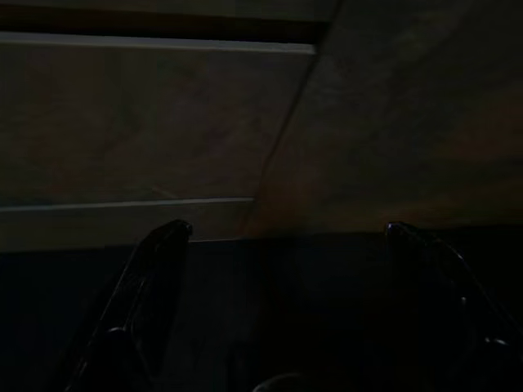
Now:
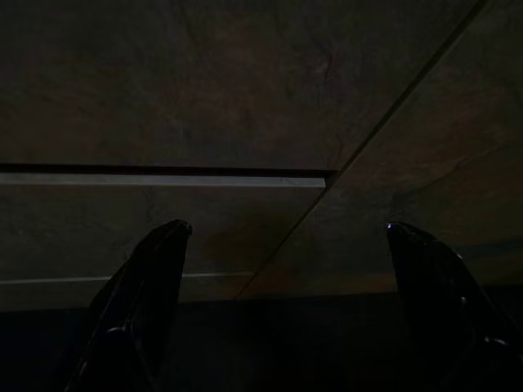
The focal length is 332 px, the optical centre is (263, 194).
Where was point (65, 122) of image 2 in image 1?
out of view
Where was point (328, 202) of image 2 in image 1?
[320, 82]
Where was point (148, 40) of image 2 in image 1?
out of view
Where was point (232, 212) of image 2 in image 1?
[216, 98]
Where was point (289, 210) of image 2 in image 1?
[278, 94]
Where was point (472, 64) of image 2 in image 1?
out of view
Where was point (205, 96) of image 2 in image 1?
out of view
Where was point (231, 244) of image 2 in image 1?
[222, 152]
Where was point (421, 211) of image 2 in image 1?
[423, 98]
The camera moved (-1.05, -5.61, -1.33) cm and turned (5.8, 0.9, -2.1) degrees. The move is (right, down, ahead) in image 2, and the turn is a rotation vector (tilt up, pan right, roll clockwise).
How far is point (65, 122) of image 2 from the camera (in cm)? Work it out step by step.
Same point in image 1: out of view, so can't triangulate
Depth by eye ≈ 13.7 cm
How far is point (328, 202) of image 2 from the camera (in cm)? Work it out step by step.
Same point in image 1: (320, 82)
Lens distortion: small
Without the rotation = (320, 82) rotated by (-5.8, -0.9, 2.1) degrees = (316, 121)
Shift in y = 121 - 202 = -81 px
Pixels from centre = 121 - 194 = -73 px
Depth = (focal length × move down - pixels from centre × move ahead) / shift = (332 × (-5.61) - (-73) × (-1.33)) / (-81) = (-1862.52 - 97.09) / (-81) = -1959.61 / (-81) = 24.2 cm
